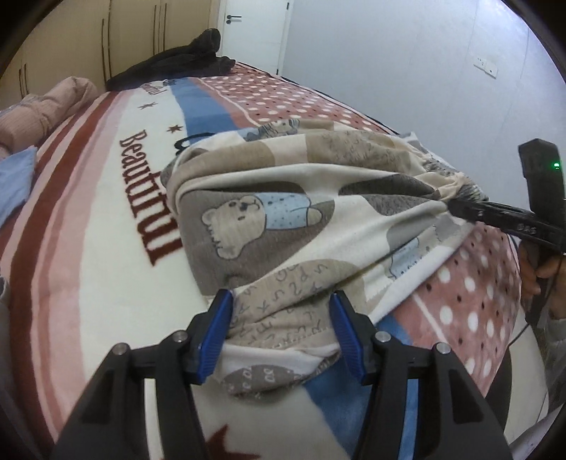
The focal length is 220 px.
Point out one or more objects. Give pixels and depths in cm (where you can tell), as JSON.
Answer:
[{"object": "pants", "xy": [283, 219], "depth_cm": 13.5}, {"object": "dark jacket", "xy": [177, 63]}]

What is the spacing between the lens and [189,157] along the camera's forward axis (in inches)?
6.24

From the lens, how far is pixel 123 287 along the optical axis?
0.128m

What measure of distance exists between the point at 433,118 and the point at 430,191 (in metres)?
1.506

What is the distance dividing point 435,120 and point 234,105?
4.821 feet

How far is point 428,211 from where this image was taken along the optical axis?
0.157 metres

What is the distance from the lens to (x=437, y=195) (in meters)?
0.172

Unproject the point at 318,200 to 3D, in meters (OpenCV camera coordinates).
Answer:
(0.025, -0.026, 0.145)

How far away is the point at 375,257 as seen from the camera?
0.128 m

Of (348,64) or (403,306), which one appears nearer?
(403,306)

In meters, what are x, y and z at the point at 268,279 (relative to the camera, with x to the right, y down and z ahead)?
(-0.007, 0.022, 0.117)

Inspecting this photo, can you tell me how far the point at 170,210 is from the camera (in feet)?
0.563

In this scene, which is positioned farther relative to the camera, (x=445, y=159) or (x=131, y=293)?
(x=445, y=159)

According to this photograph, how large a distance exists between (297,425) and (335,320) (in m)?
0.068

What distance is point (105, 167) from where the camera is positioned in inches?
8.66

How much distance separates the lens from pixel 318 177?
158mm

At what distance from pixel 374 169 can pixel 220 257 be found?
150mm

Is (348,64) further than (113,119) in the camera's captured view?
Yes
